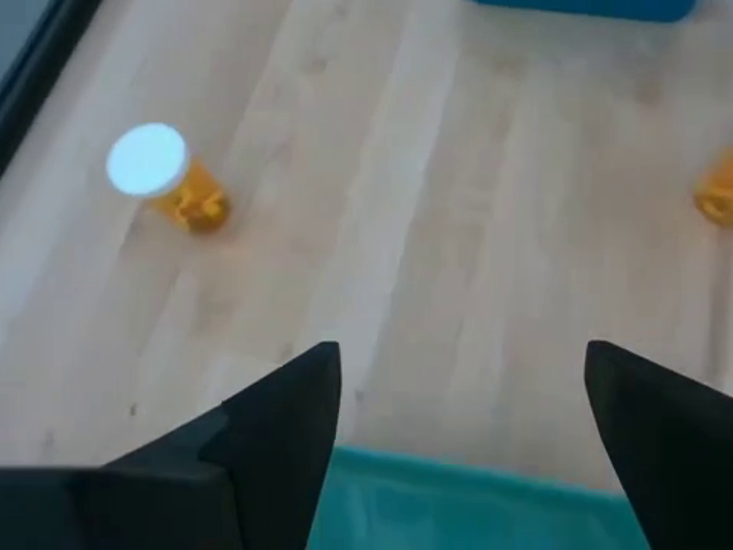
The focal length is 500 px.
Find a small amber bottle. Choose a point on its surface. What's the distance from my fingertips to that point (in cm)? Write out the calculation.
Where the fingertips would meet: pixel (466, 366), depth ≈ 11.0 cm
Small amber bottle: pixel (158, 173), depth ≈ 26.7 cm
Ahead = object depth - fingertip depth = 26.7 - 11.0 = 15.7 cm
Right of the fingertips ≈ -15.3 cm
Down from the fingertips ≈ -7.7 cm
Total distance = √(ahead² + right² + down²) = √(15.7² + (-15.3)² + (-7.7)²) = 23.2 cm
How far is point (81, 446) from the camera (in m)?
0.29
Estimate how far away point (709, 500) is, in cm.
6.8
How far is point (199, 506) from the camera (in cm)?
5.3
